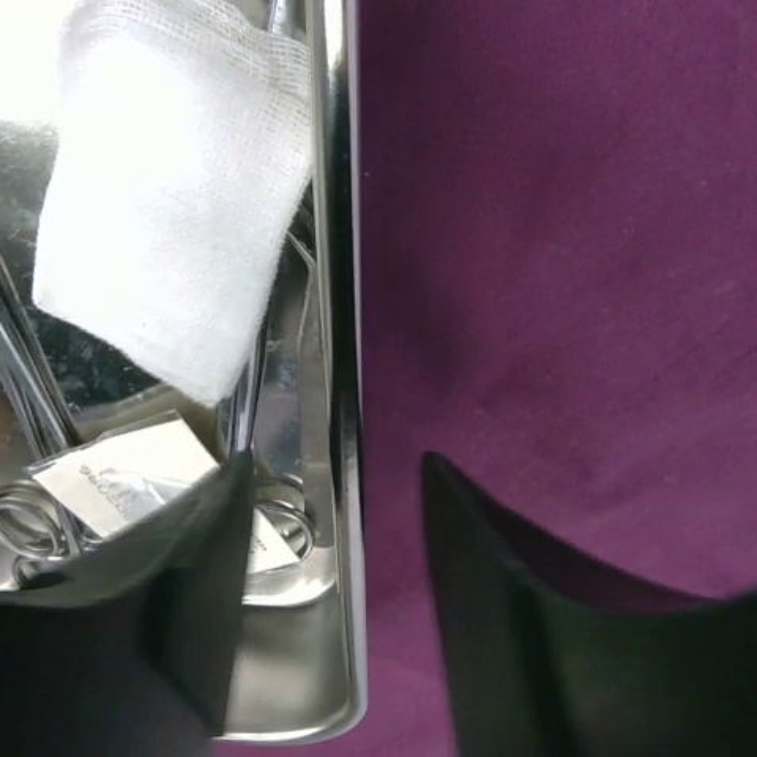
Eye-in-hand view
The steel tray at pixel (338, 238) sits 2.7in from the gripper's fingertips.
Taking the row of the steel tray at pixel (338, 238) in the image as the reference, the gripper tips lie below it.
